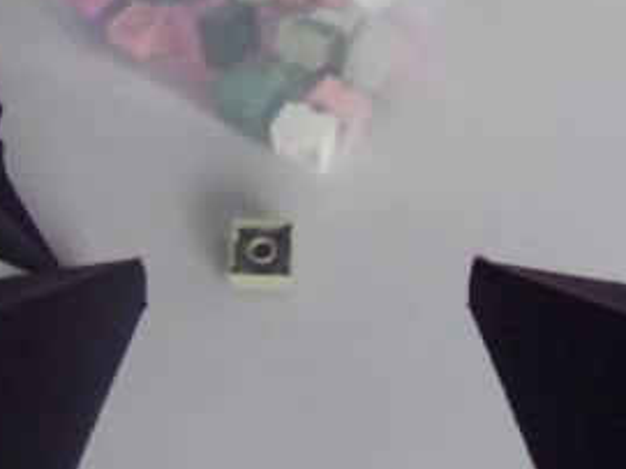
What is the depth value of the point at (121, 79) (millimeters)?
336
How far into the scene is the yellow-green brick at (266, 250), counting from the camera (millimeters)?
265
What's the spatial distance between the yellow-green brick at (266, 250) and the point at (301, 135) (millimeters)?
67
How far does the point at (412, 269) lie from the point of view of this shot (millimeters)?
283
Identify the one closer to the camera: the point at (209, 49) or the point at (518, 139).
point at (209, 49)
From this vantage point, how far off is the point at (301, 135) (millimeters)?
283
